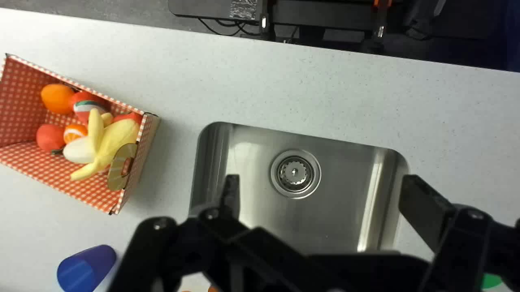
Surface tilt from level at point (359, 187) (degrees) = 14°
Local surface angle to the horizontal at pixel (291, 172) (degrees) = 3°
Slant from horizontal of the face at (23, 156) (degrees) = 75°
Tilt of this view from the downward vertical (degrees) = 10°
